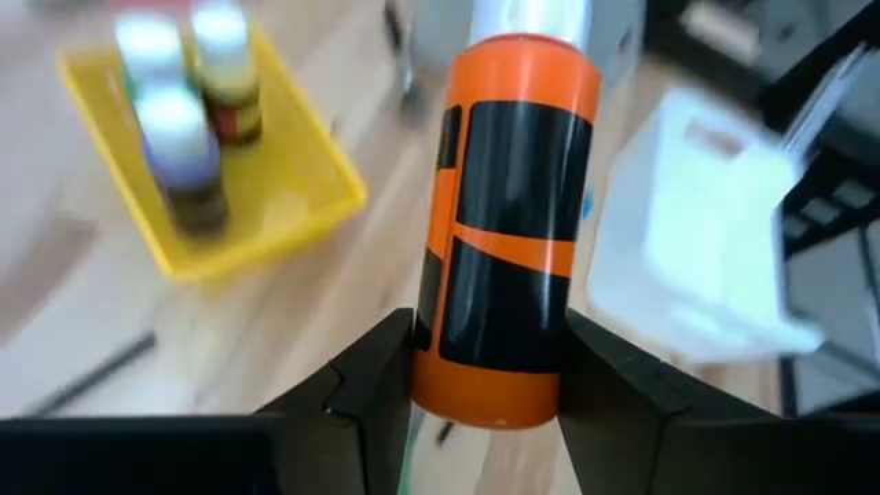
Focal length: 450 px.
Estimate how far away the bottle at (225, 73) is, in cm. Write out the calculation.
True size ~ 3.0 cm
Edges: (197, 79), (254, 68)
Apparent size = sqrt((254 - 197)**2 + (79 - 68)**2) = 58 px
Distance = focal length * true size / apparent size = 450 * 3.0 / 58 = 23.3 cm
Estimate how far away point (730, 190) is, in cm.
41.6
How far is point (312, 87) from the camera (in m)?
0.360
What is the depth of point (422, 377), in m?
0.090
